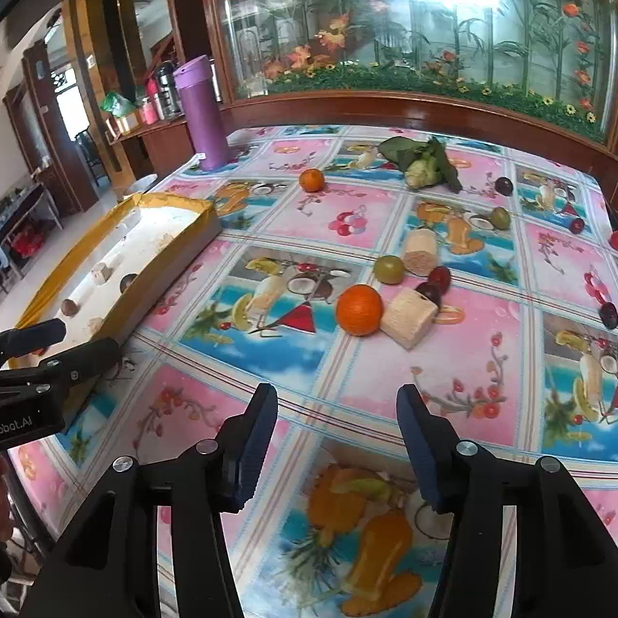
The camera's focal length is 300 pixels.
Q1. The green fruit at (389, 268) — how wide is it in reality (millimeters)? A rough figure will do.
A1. 27

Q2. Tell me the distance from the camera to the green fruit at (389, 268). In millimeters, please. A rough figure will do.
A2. 230

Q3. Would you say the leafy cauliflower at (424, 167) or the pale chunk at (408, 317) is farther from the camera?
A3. leafy cauliflower

